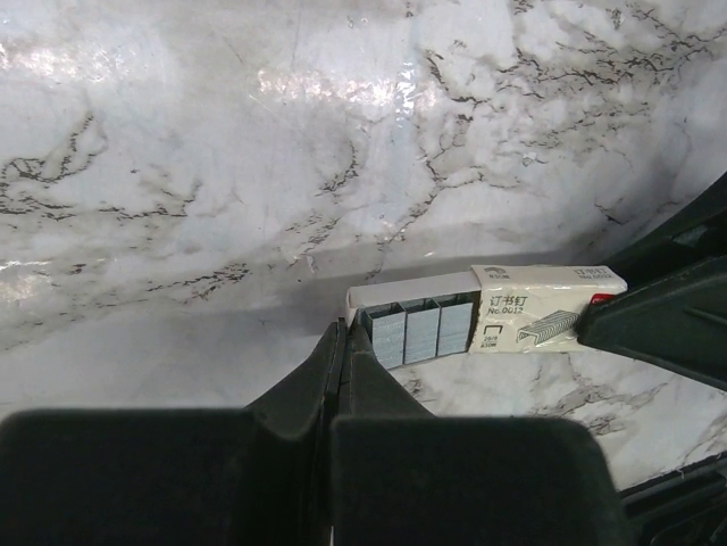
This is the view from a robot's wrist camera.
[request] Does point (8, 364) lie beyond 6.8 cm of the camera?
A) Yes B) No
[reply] A
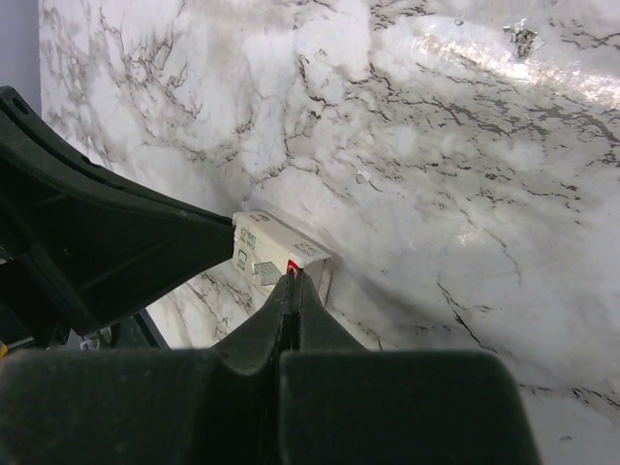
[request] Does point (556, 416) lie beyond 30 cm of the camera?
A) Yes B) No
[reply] B
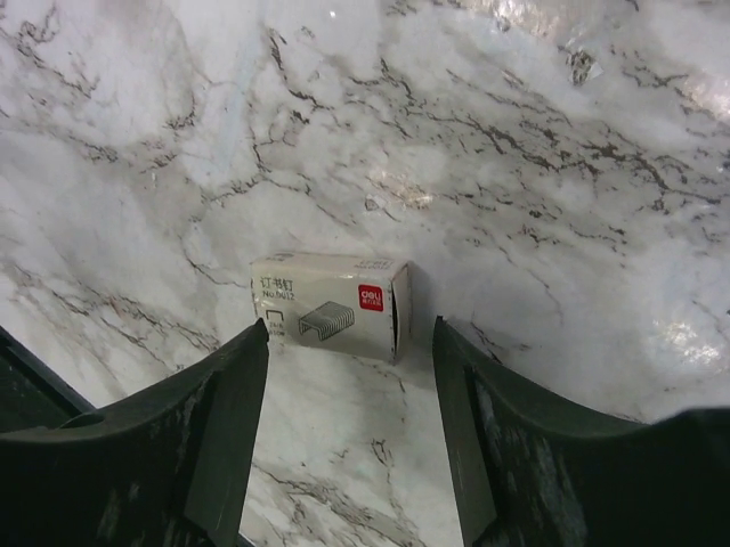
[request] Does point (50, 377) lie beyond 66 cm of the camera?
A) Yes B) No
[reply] B
